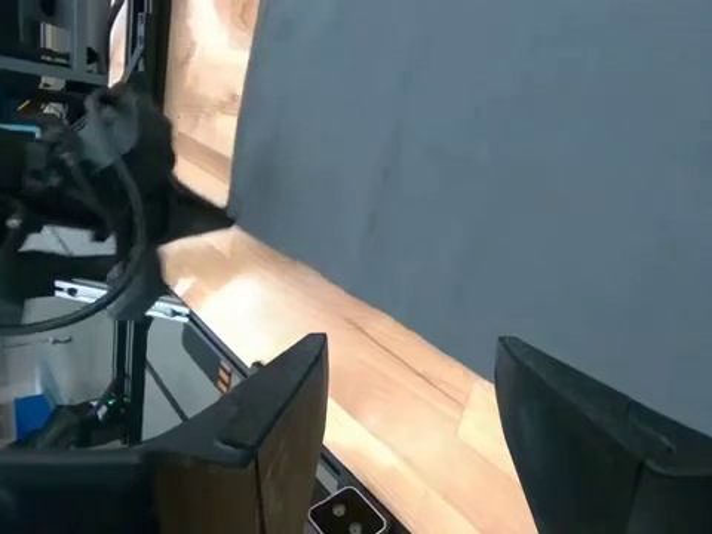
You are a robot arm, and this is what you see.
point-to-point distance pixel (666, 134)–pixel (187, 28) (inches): 18.1
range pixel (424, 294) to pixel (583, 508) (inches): 9.1
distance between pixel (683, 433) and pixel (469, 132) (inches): 8.9
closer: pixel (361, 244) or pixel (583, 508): pixel (583, 508)
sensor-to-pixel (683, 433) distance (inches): 2.5
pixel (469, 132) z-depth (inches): 10.4
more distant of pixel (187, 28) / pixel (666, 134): pixel (187, 28)
